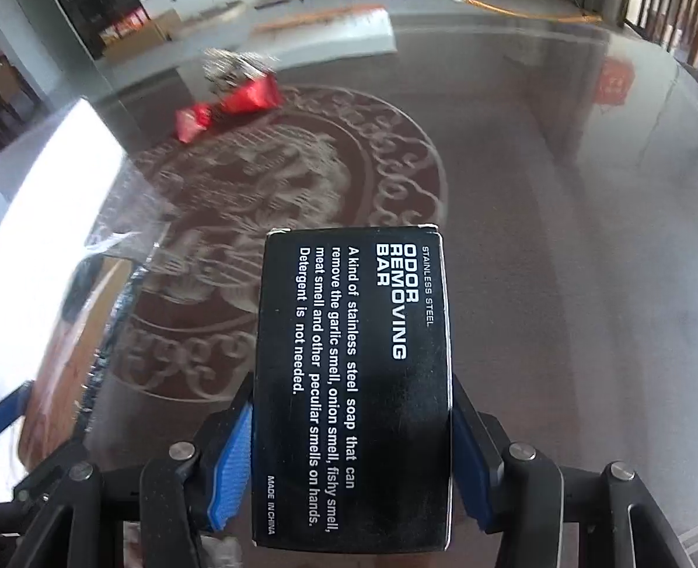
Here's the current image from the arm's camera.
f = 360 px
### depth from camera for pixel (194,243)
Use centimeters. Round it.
27cm.

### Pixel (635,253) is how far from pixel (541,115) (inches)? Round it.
6in.

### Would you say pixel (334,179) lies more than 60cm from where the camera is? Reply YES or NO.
NO.

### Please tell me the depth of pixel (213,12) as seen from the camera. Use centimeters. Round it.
197cm.

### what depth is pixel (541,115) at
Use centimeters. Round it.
28cm.

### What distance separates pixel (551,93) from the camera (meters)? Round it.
0.29m.

